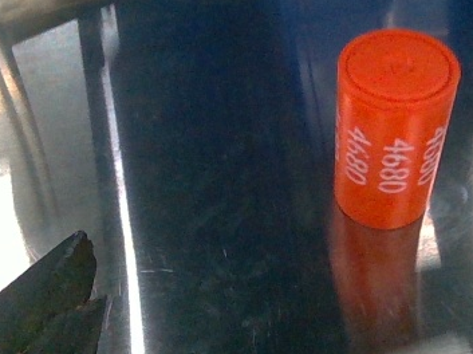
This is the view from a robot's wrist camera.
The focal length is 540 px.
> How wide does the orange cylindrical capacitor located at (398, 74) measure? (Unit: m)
0.045 m
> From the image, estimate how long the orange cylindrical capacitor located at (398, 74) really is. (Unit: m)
0.095 m
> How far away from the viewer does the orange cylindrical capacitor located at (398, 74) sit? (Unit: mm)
218 mm
